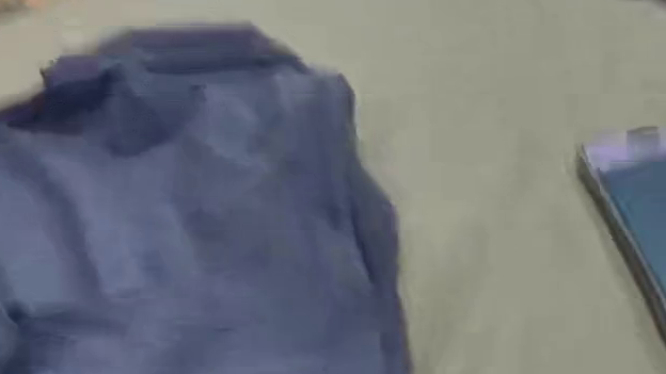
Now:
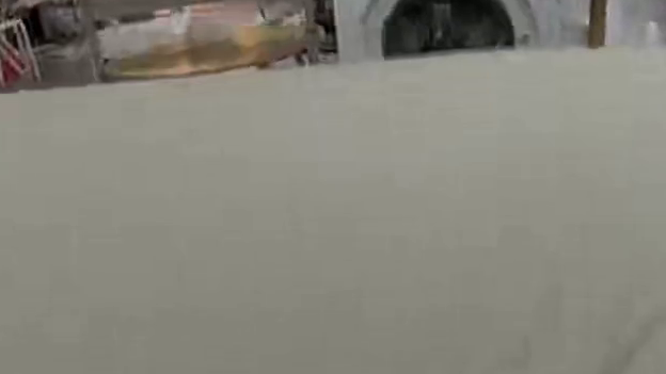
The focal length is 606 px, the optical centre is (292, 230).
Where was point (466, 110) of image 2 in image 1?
out of view
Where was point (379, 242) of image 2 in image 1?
hidden
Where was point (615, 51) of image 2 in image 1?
out of view
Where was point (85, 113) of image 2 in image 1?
out of view
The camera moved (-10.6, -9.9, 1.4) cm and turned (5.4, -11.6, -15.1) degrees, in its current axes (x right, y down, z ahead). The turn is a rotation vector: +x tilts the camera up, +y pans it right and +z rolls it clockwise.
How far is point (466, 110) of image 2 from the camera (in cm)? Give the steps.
Match in image 1: out of view, so can't triangulate
Depth by eye ≈ 76.1 cm
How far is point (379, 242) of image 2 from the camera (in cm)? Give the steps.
Match in image 1: hidden, so can't triangulate
Depth by eye ≈ 50.5 cm
